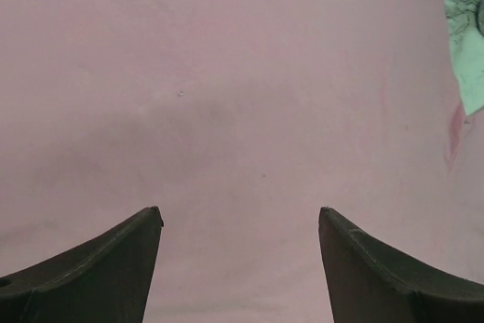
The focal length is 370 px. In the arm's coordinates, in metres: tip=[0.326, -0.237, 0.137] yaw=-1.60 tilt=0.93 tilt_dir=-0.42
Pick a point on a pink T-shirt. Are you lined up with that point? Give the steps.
Pink T-shirt: pixel (242, 87)
Going straight down, the gripper lands at: (167, 191)
Offset right in the image ≈ 0.056 m
Offset up in the image ≈ 0.076 m
Image right, in the arm's axes = (cos(yaw), sin(yaw)) = (cos(-1.60), sin(-1.60)) = (-0.029, -1.000)
Image up, in the arm's axes = (-sin(yaw), cos(yaw)) = (1.000, -0.029)
Move = offset right × image right + offset up × image up = 0.056 × (-0.029, -1.000) + 0.076 × (1.000, -0.029) = (0.074, -0.058) m
Goal = tip + move = (0.326, -0.237) + (0.074, -0.058) = (0.400, -0.295) m
Length of the move = √(0.074² + (-0.058)²) = 0.094 m
Lined up (within 0.02 m)? 0.094 ≥ 0.02, so no
